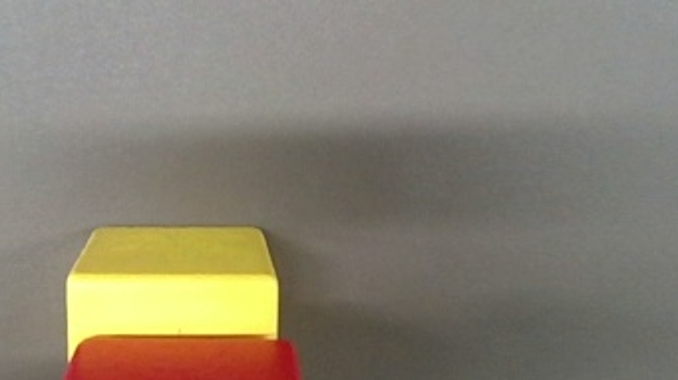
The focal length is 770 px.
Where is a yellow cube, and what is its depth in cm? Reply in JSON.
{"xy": [201, 279], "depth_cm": 18.2}
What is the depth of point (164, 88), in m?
0.220
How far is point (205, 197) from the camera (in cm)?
22.6
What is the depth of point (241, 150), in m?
0.223
